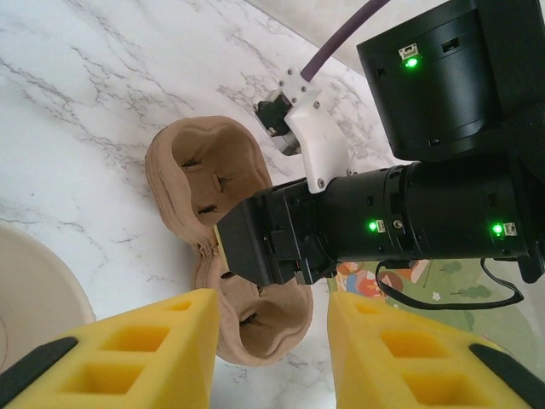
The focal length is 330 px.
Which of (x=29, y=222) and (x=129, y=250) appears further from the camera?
(x=129, y=250)

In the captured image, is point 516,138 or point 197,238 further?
point 197,238

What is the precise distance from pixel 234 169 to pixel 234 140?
0.095ft

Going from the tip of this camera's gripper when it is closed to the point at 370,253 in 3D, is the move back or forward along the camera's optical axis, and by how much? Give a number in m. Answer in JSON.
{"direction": "forward", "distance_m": 0.095}

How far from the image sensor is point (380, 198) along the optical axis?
0.591 feet

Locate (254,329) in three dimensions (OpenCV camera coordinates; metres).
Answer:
(-0.015, 0.114, 0.300)

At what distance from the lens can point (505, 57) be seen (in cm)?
12.3

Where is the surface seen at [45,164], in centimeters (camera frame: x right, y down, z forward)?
(-17.8, -3.1, 26.0)

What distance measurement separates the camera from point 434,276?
1.151 ft

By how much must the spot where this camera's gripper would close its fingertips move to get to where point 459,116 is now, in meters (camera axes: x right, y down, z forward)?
(0.076, -0.065, 0.039)

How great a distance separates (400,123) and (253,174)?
0.601 feet

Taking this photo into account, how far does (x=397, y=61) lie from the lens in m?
0.14

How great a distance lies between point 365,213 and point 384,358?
0.13 metres

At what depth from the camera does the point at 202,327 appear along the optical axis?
76 mm

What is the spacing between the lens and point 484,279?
0.32m

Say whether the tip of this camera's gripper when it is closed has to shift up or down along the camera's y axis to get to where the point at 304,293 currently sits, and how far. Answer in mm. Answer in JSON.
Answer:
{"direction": "down", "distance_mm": 56}

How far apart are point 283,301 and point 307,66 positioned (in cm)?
21.9

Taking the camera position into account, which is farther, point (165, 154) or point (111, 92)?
point (111, 92)

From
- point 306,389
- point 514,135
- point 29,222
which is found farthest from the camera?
point 306,389

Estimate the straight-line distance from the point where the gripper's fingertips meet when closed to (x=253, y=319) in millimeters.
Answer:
237

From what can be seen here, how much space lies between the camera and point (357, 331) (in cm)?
6.9

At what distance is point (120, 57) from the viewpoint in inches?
12.87

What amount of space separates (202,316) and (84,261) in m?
0.23

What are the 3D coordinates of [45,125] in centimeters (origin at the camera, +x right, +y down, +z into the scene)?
(-18.3, -6.3, 26.7)

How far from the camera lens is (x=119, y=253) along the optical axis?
28.1 cm

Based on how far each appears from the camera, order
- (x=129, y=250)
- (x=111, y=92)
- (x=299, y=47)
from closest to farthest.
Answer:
1. (x=129, y=250)
2. (x=111, y=92)
3. (x=299, y=47)

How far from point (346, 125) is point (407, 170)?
42.6cm
